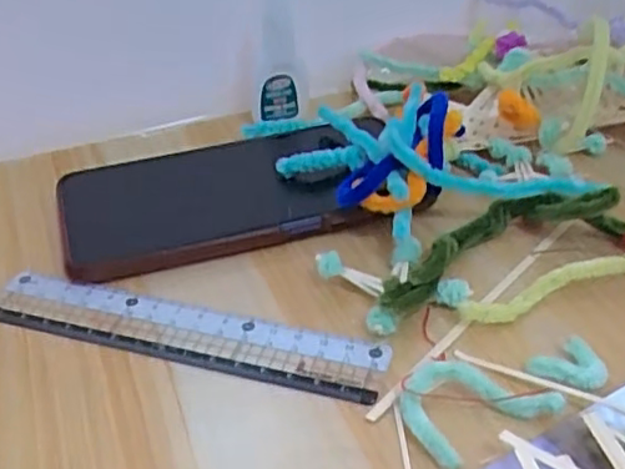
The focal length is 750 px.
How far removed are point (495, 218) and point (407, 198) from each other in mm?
44

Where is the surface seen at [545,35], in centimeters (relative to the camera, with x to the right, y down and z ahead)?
(15.0, -12.8, 48.3)

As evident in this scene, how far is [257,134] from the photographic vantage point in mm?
393

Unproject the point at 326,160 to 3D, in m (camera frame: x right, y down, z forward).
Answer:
(0.006, -0.035, 0.351)

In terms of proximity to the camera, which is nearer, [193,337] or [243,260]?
[193,337]

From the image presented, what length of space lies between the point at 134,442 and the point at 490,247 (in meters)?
0.164

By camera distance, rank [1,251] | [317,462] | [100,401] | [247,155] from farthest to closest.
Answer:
1. [247,155]
2. [1,251]
3. [100,401]
4. [317,462]

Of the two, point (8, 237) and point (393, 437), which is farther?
point (8, 237)

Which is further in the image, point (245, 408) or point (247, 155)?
point (247, 155)

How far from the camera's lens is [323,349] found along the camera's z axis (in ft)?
0.903

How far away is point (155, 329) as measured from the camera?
0.935 ft

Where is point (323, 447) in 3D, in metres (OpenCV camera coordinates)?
(0.004, 0.068, 0.241)

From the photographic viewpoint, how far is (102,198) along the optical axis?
1.202 feet

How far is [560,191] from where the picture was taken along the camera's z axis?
1.049 feet

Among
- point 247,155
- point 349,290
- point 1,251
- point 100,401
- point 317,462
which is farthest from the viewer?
point 247,155

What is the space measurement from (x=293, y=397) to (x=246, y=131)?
17.4 centimetres

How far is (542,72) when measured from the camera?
40.4cm

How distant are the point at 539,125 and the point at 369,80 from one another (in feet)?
0.353

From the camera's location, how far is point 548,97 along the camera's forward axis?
0.423 metres

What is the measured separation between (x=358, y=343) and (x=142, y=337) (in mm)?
81

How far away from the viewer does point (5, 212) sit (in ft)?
1.164

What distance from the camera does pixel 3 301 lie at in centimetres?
29.9

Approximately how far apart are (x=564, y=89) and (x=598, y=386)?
0.217 metres
